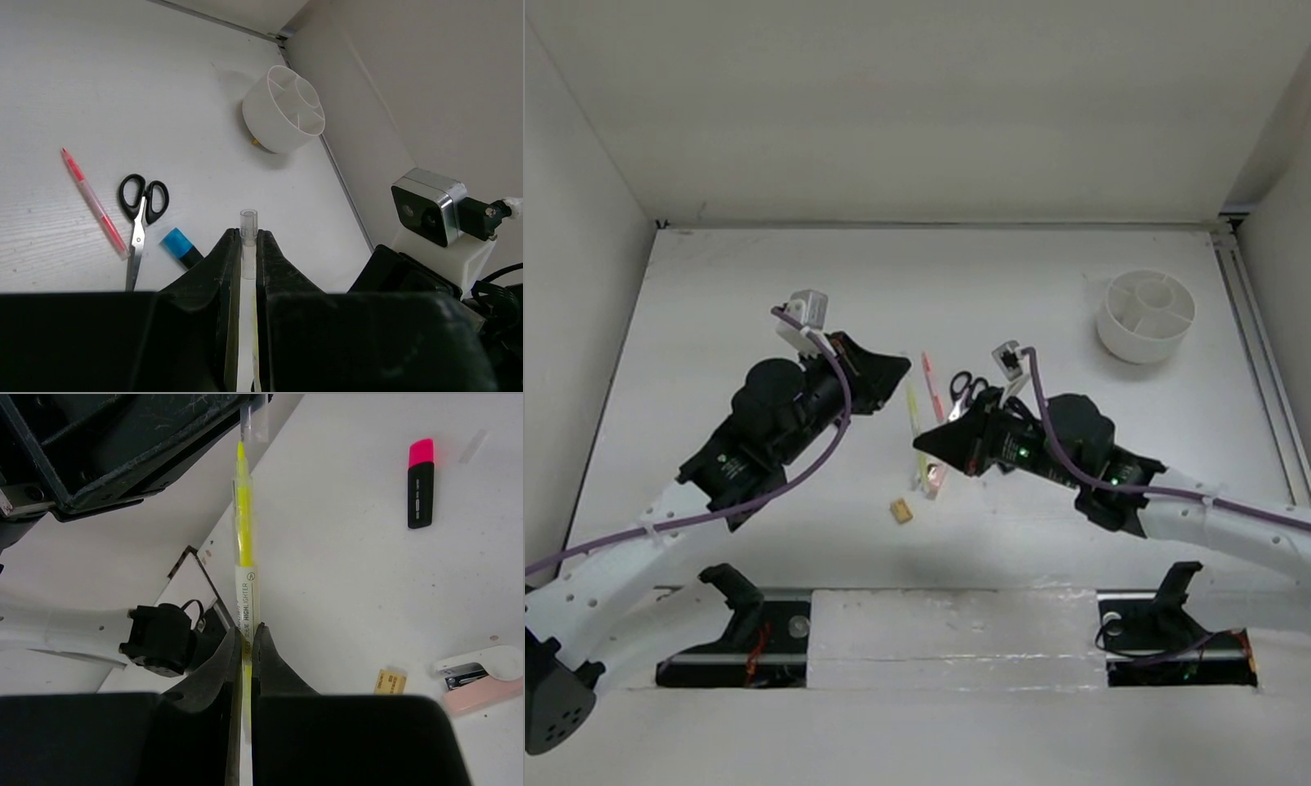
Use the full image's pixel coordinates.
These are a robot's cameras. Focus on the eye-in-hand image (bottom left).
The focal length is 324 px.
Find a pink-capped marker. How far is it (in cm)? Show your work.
Location: (420, 482)
Endpoints: (407, 483), (433, 483)
Size in the image = 433 − 407 = 26 px
True size ≈ 2.6 cm
Depth = focal length × true size / size in the image = 324 × 2.6 / 26 = 32.4 cm
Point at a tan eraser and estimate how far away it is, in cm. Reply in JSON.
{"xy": [389, 681], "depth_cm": 29.5}
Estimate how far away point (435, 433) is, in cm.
36.7
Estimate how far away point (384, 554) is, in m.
0.359
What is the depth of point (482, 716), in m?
0.244
